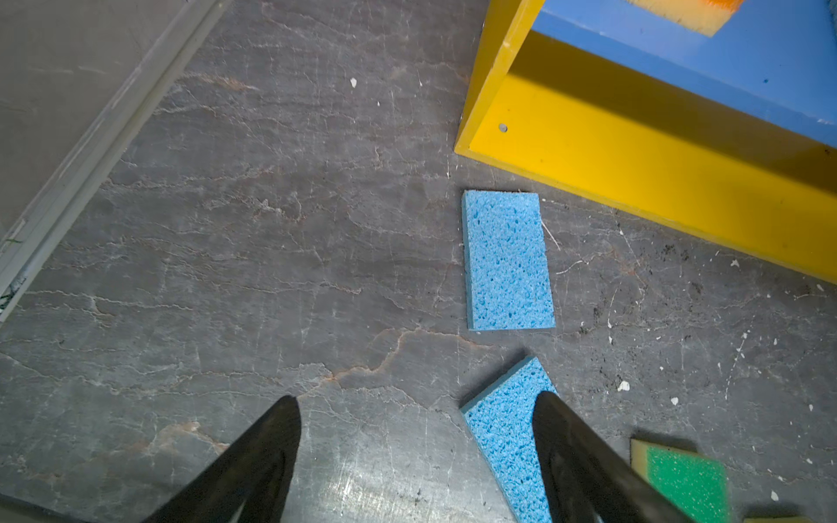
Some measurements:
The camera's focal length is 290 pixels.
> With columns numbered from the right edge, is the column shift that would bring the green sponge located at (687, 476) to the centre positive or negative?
Positive.
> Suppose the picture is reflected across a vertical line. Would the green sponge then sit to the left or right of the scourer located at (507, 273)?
Left.
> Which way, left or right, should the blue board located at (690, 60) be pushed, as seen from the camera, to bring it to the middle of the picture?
Left.
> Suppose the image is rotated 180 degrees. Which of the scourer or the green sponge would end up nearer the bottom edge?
The scourer.
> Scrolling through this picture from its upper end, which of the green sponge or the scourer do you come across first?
The scourer.
